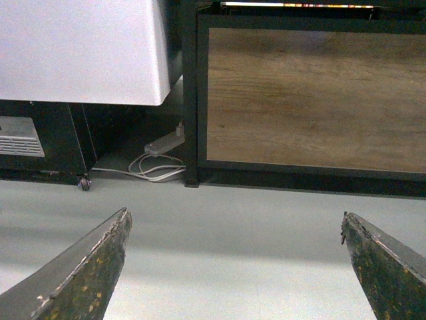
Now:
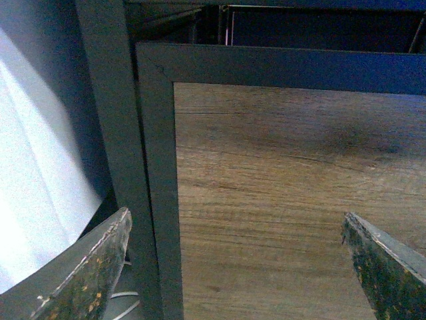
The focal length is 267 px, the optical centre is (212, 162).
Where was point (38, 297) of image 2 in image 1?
on the gripper
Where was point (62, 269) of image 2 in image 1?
on the gripper
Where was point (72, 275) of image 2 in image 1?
on the gripper
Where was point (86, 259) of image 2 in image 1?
on the gripper
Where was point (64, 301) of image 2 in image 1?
on the gripper
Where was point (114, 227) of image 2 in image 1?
on the gripper
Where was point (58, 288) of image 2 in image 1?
on the gripper
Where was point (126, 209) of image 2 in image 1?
on the gripper
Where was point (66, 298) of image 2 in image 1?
on the gripper
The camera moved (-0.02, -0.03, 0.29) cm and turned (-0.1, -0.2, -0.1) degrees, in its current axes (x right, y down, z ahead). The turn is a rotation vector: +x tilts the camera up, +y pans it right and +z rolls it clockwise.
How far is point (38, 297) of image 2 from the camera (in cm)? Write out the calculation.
In image 1: it moves with the camera, so can't triangulate
Depth ≈ 6.0 cm
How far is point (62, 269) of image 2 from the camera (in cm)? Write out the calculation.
In image 1: it moves with the camera, so can't triangulate
Depth ≈ 6.8 cm
